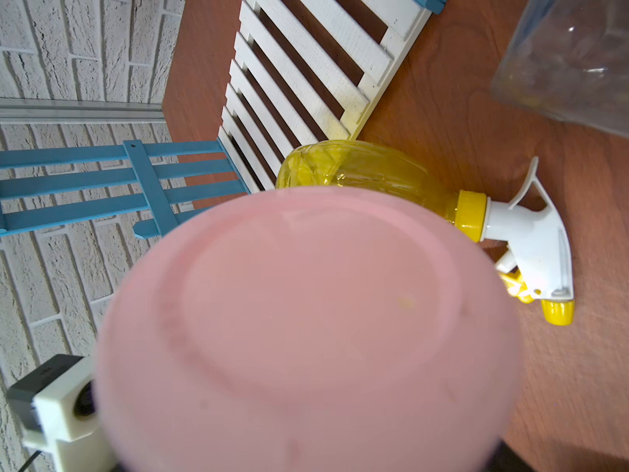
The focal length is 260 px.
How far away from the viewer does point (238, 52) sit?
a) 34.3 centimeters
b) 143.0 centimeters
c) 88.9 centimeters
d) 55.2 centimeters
a
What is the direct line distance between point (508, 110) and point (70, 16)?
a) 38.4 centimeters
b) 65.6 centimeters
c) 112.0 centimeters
b
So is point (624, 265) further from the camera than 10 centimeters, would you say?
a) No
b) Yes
b
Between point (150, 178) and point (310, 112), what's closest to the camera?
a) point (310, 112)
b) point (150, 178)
a
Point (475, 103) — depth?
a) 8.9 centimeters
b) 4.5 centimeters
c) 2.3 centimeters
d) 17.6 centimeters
d
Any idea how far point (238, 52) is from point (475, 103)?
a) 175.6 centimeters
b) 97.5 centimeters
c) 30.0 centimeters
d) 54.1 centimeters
c
